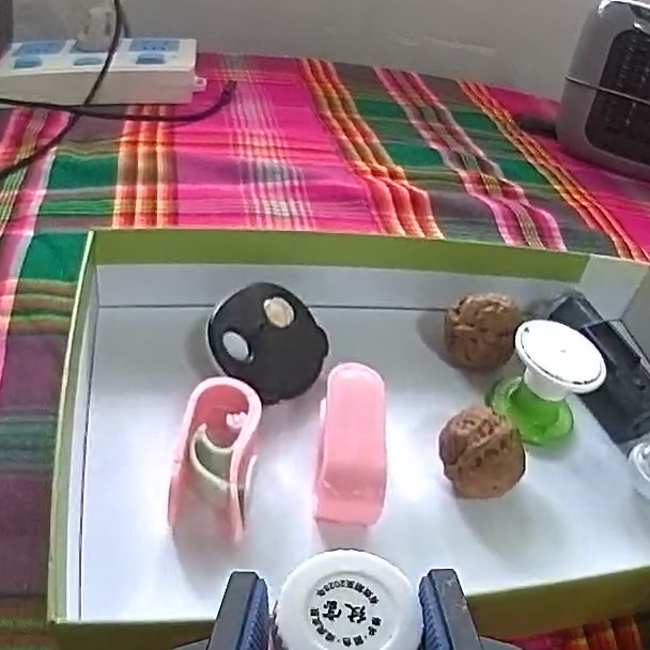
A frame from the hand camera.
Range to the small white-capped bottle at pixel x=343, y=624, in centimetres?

It's about 11 centimetres away.

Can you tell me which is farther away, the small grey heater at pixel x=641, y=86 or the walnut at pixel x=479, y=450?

The small grey heater is further away.

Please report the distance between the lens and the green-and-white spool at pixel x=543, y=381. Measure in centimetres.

22 centimetres.

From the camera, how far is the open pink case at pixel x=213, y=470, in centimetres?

That's 18 centimetres.

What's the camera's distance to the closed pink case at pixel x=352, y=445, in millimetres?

It's about 182 millimetres away.

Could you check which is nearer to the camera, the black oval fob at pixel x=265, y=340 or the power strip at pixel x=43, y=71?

Pretty sure it's the black oval fob.

